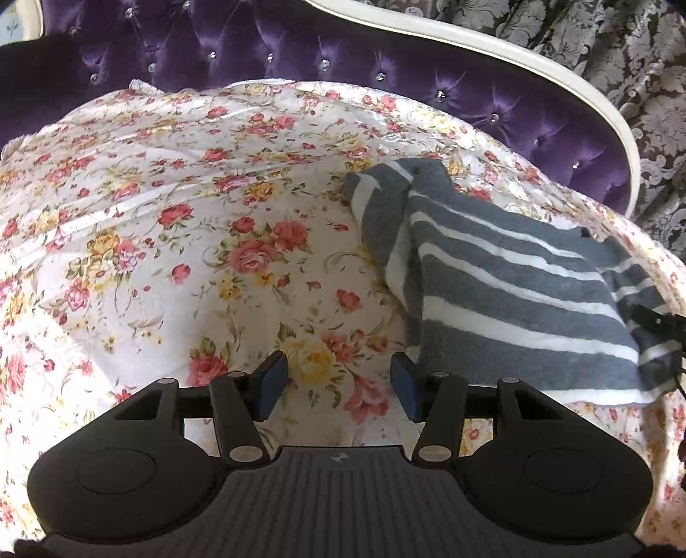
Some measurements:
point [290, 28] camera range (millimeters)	378
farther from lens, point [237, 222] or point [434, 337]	point [237, 222]
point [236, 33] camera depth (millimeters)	371
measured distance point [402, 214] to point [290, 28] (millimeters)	401
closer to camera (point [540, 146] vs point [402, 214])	point [402, 214]
